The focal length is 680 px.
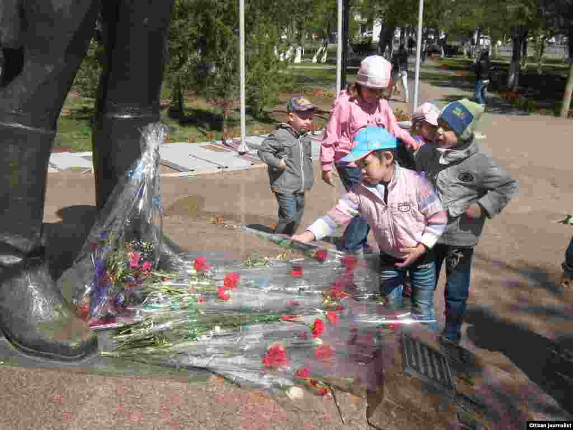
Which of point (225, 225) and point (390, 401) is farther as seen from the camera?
point (225, 225)

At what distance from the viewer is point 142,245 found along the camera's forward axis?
3.21 metres

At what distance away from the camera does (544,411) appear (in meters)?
2.92

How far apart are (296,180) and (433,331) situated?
2.13 metres

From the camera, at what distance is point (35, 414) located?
2273 mm

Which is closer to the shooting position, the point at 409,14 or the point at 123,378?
the point at 123,378

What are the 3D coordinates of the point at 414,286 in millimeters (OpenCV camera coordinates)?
(661, 372, 3518)

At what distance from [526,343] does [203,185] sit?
4.50 meters

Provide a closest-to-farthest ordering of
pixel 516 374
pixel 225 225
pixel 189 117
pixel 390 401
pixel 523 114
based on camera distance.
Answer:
pixel 390 401 → pixel 516 374 → pixel 225 225 → pixel 189 117 → pixel 523 114

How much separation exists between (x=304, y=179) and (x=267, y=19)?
7.52 m

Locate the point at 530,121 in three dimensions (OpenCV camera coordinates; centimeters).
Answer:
(549, -211, 1534)

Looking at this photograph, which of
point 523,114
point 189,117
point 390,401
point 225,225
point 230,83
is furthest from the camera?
point 523,114

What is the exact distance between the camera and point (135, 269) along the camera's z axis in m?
3.14

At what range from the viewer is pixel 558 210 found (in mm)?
6738

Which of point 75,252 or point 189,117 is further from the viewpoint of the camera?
point 189,117

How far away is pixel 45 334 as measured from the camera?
8.48 ft

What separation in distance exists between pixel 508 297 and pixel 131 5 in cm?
296

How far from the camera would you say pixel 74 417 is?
7.41ft

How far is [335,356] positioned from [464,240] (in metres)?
1.16

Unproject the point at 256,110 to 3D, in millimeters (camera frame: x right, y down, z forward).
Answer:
(-609, -2122, 13836)

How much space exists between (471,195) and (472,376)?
3.15 feet

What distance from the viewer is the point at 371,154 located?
313cm

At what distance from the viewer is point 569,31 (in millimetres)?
17953
